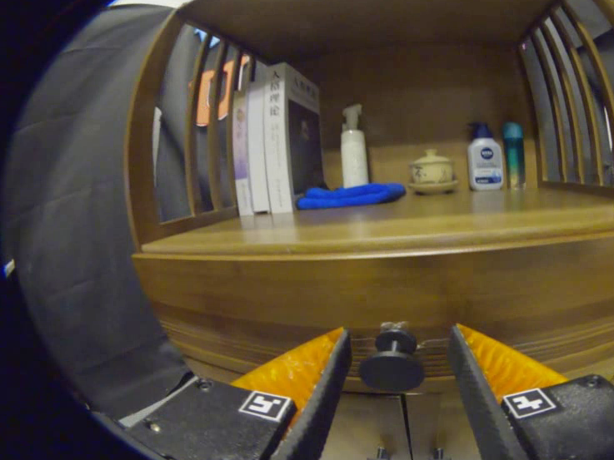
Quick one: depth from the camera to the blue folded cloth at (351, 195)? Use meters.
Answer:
0.369 m
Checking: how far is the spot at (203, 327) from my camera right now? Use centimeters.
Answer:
23.2 cm
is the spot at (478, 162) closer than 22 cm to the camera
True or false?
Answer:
false
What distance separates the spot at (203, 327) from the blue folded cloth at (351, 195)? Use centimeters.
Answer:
27.2 cm
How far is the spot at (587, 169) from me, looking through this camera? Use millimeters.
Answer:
195 mm
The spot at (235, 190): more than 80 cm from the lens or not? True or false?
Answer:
false
